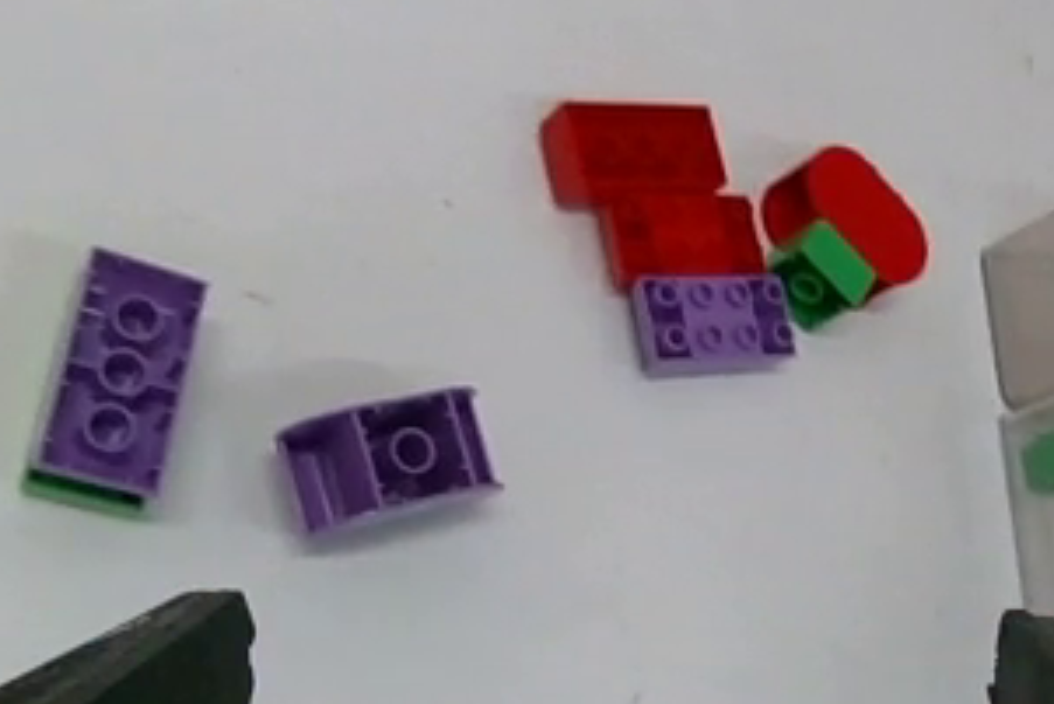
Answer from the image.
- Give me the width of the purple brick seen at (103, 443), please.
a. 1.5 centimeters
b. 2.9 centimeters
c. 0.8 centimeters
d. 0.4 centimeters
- b
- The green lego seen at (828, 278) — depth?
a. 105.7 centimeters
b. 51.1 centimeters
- b
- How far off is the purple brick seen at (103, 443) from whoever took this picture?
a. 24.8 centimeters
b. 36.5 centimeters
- b
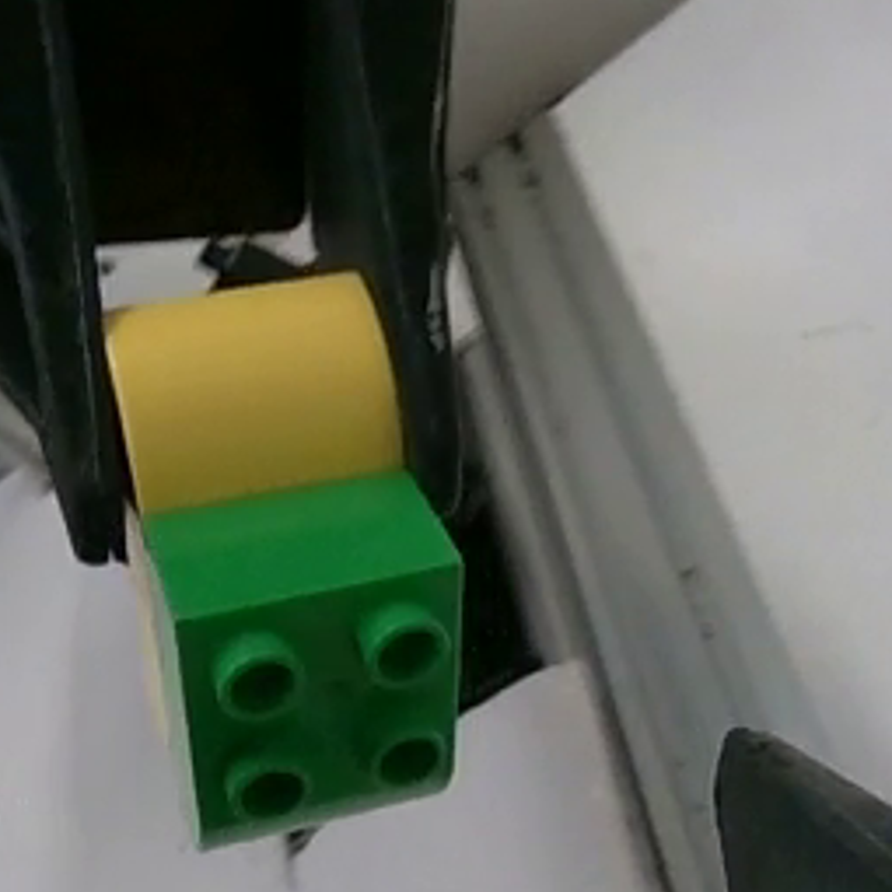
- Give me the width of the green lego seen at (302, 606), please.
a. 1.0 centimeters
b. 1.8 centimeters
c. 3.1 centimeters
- c
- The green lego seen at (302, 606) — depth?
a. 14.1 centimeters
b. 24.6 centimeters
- a
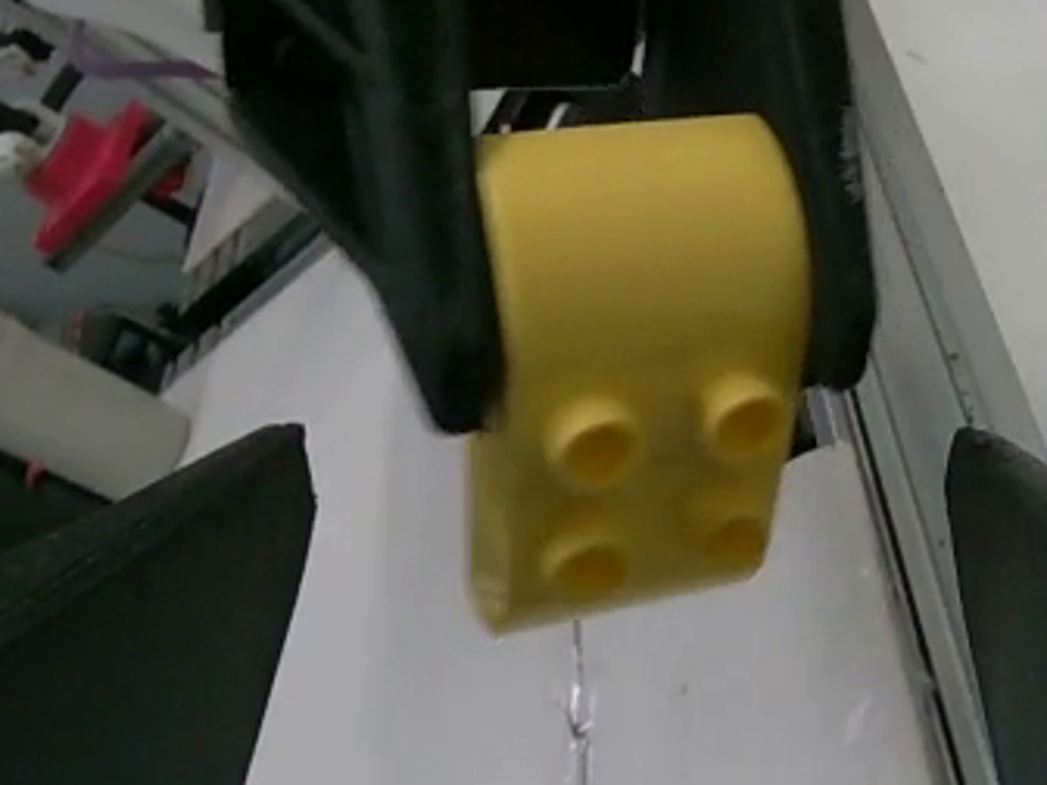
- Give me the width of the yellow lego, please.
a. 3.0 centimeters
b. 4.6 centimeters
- a
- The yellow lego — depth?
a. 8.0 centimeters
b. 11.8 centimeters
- b
